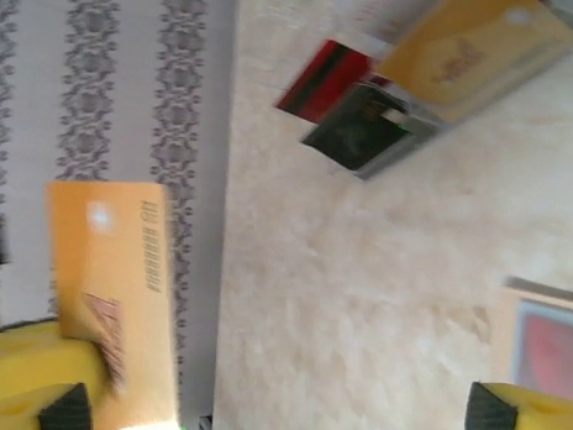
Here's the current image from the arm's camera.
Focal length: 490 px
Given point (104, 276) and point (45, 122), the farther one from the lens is point (45, 122).
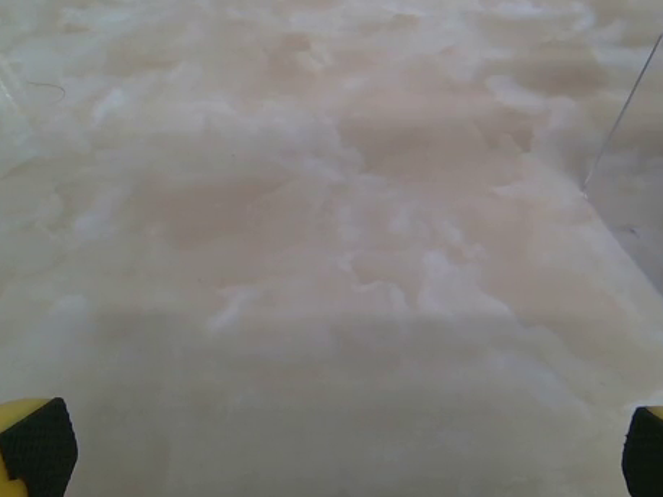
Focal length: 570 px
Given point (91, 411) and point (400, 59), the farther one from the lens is point (400, 59).
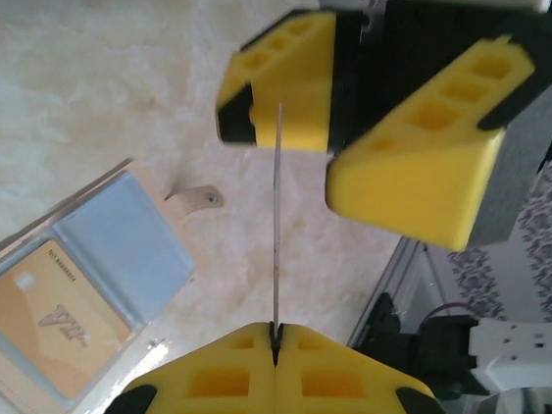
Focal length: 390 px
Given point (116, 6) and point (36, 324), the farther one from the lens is point (116, 6).
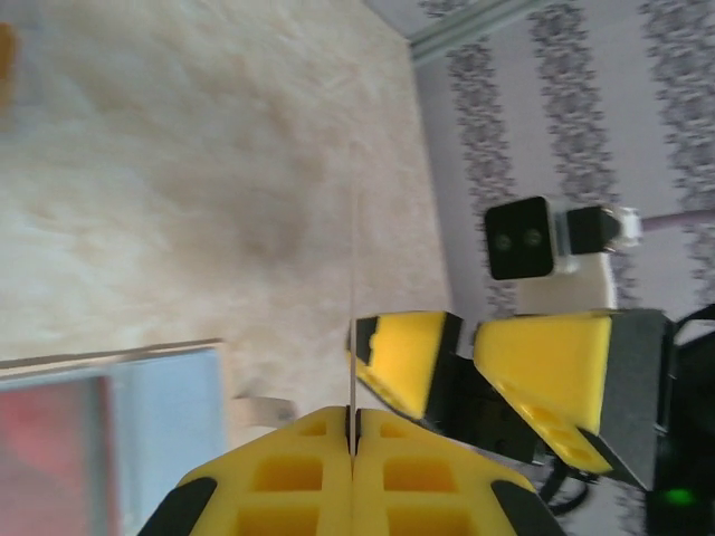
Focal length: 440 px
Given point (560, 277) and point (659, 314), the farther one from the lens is point (560, 277).
